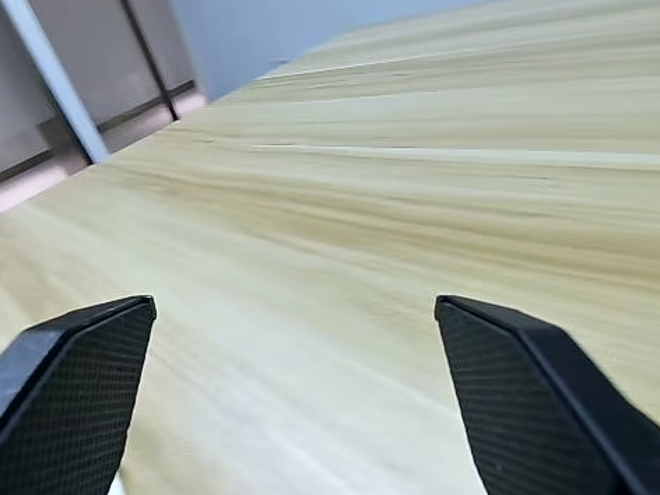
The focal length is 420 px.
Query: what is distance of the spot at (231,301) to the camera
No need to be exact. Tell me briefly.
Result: Depth: 10 in.
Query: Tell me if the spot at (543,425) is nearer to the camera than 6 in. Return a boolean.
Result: True
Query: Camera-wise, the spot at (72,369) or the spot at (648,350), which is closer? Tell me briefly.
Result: Should be the spot at (72,369).
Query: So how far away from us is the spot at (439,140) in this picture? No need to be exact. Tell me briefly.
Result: It's roughly 15 in from the lens.
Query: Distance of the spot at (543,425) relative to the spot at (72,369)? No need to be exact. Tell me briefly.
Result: Approximately 3 in.
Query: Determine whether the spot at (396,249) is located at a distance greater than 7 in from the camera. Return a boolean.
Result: True
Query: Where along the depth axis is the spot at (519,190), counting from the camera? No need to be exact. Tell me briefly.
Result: It's 11 in away.
